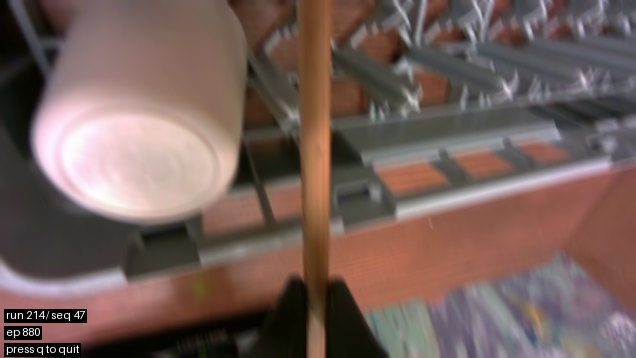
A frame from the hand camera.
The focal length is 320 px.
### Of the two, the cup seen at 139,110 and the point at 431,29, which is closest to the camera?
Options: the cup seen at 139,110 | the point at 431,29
the cup seen at 139,110

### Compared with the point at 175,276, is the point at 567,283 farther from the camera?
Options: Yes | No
Yes

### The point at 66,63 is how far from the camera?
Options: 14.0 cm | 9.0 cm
9.0 cm

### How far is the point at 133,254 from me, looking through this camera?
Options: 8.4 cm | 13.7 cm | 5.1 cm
13.7 cm

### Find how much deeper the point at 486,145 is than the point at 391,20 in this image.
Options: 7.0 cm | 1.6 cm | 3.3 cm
3.3 cm

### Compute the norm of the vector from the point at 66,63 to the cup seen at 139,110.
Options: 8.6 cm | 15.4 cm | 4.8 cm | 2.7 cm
2.7 cm

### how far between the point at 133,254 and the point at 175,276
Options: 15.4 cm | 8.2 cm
15.4 cm

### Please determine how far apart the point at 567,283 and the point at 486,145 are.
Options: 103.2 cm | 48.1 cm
48.1 cm

